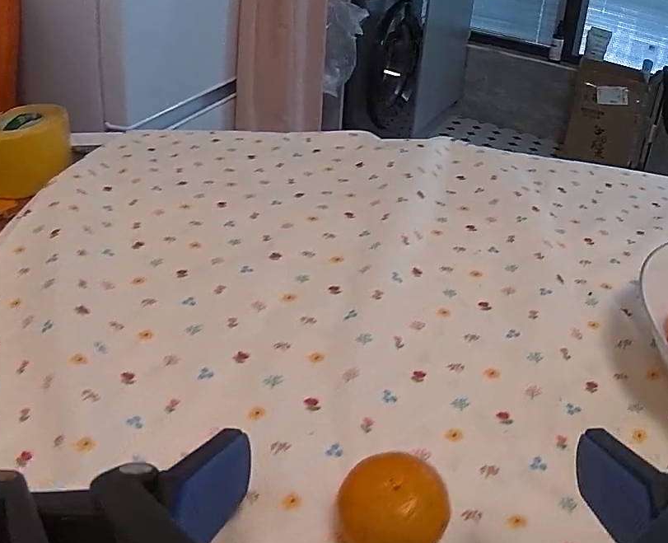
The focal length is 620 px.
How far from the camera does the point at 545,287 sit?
34.8 cm

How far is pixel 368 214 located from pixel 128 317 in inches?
7.07

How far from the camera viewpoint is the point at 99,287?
1.073 ft

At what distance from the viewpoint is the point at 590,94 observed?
224.7cm

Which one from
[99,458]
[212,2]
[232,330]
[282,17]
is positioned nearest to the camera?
[99,458]

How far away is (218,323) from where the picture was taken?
0.31 meters

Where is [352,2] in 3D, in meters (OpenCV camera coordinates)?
(0.032, -0.729, 1.549)

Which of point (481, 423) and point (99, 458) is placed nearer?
point (99, 458)

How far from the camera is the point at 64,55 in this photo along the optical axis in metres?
0.90

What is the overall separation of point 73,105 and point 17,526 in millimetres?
1005

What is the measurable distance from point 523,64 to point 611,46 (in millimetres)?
427

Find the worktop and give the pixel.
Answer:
[301,278]

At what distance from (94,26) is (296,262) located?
0.72 meters

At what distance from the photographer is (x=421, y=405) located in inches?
10.62

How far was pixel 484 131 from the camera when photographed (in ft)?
8.71

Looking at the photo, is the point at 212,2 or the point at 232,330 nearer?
the point at 232,330

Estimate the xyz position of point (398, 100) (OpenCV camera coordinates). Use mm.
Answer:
(209, -584, 2024)

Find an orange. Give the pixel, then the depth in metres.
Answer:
[393, 509], 0.188 metres

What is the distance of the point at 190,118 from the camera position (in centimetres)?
110.0
